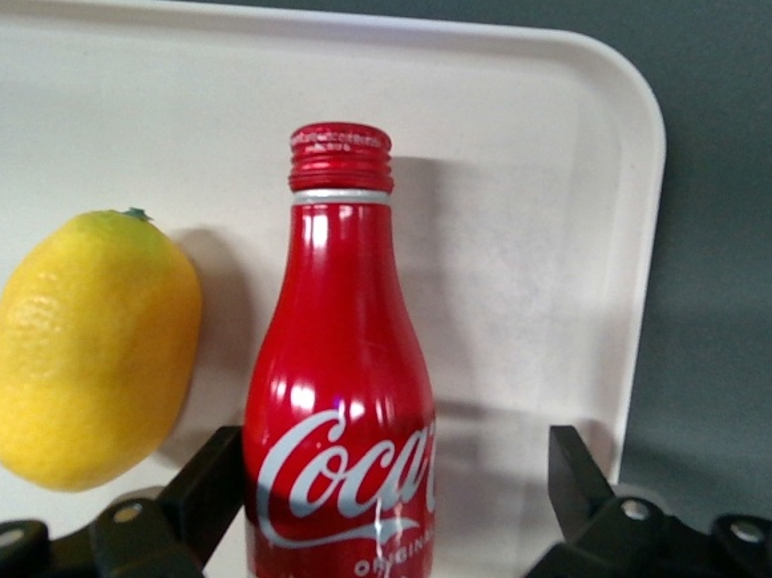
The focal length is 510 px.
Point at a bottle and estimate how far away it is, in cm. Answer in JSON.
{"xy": [340, 407], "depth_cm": 11.9}
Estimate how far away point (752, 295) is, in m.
0.160
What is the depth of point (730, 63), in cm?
16.2
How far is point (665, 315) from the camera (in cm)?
16.4
